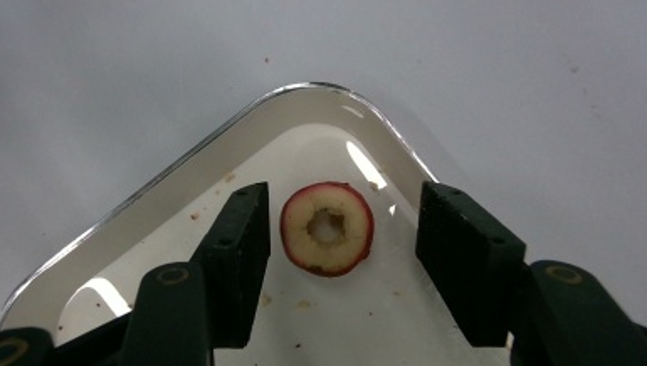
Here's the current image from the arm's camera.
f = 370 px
Query: What distance is there between the tray seen at [167, 185] and the round fruit slice seen at [328, 230]? Answer in a sentence.
Result: Measured in 3D, the distance from the tray seen at [167, 185] to the round fruit slice seen at [328, 230] is 5.8 centimetres.
Query: What distance is there between the point at [444, 358] and the point at [128, 163]? Answer in a sentence.
Result: Measured in 3D, the distance from the point at [444, 358] to the point at [128, 163] is 13.2 centimetres.
Query: What distance is there between the point at [528, 279] and the point at [533, 289]? Answer in a sentence.
Result: Measured in 3D, the distance from the point at [528, 279] to the point at [533, 289] is 0.3 centimetres.
Query: What distance is there between the point at [224, 54] and the point at [473, 244]? Answer in a sentence.
Result: Measured in 3D, the distance from the point at [224, 54] to the point at [473, 244] is 11.3 centimetres.
Query: Depth of the point at [128, 163] from the viewer? Answer in a sentence.
Result: The distance from the camera to the point at [128, 163] is 13.7 centimetres.
Query: Looking at this photo, would you say the point at [533, 289] is nearer to the camera than the point at [533, 183]? True or false?
Result: True.
Query: what depth is the tray seen at [167, 185] at
Answer in a sentence.
Result: The camera is separated from the tray seen at [167, 185] by 12.3 centimetres.
